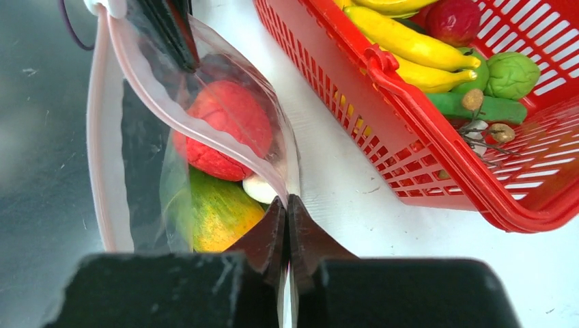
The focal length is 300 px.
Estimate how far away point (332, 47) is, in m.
0.278
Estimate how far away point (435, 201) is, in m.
0.295
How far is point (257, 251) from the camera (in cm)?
8.0
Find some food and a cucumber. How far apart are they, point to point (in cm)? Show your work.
Food: at (515, 72), depth ~ 38.5 cm
Cucumber: at (501, 109), depth ~ 38.6 cm
Difference in the image plane ~ 5.3 cm
Depth difference = 38.6 - 38.5 = 0.1 cm
Straight-line distance = sqrt(difference in the image plane**2 + depth difference**2) = sqrt(5.3**2 + 0.1**2) = 5.3 cm
